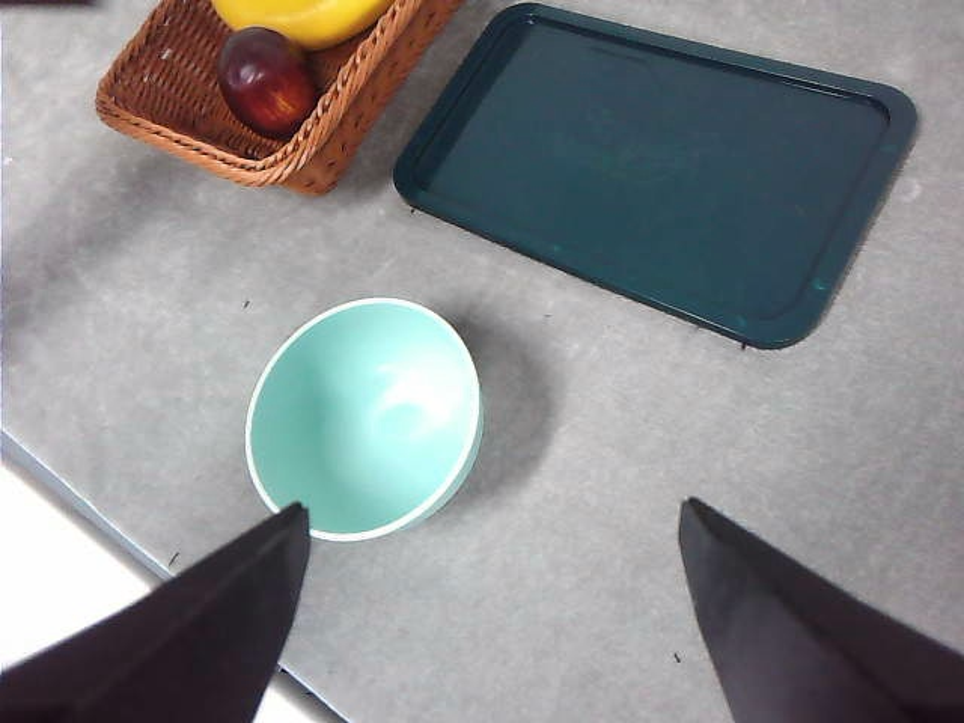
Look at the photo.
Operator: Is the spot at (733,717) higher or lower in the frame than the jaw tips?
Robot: lower
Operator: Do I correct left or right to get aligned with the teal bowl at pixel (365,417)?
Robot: left
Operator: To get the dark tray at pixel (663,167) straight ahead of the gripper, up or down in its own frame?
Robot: up
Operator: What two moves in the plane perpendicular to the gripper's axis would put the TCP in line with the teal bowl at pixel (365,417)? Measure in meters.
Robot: 0.07 to the left, 0.10 down
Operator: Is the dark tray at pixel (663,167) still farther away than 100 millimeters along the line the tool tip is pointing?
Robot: yes
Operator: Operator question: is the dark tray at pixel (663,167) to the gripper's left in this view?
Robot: no
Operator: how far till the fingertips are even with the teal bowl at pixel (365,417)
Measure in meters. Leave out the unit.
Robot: 0.24
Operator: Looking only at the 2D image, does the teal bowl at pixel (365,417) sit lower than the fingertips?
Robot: no
